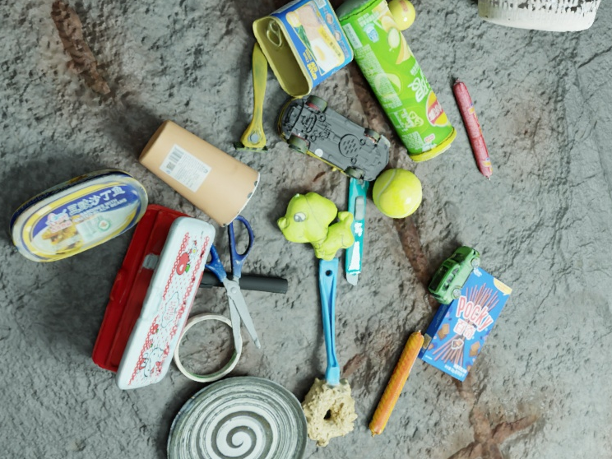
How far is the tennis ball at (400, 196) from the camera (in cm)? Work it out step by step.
Opposite edges: (371, 192), (422, 192)
Physical size ≈ 6.6 cm
Apparent size = 422 − 371 = 51 px
Focal length ≈ 750 px
Distance = focal length × physical size ÷ apparent size = 750 × 6.6 ÷ 51 = 97.1 cm
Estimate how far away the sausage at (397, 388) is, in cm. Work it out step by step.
Opposite edges: (420, 331), (373, 434)
Physical size ≈ 16.0 cm
Apparent size = √((420 − 373)² + (434 − 331)²) = 113 px
Distance = focal length × physical size ÷ apparent size = 750 × 16.0 ÷ 113 = 106.2 cm
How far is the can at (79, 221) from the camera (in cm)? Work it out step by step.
Opposite edges: (12, 242), (145, 188)
Physical size ≈ 15.8 cm
Apparent size = √((145 − 12)² + (242 − 188)²) = 144 px
Distance = focal length × physical size ÷ apparent size = 750 × 15.8 ÷ 144 = 82.3 cm
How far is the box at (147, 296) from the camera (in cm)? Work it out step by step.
Opposite edges: (178, 213), (120, 388)
Physical size ≈ 20.8 cm
Apparent size = √((178 − 120)² + (388 − 213)²) = 184 px
Distance = focal length × physical size ÷ apparent size = 750 × 20.8 ÷ 184 = 84.8 cm
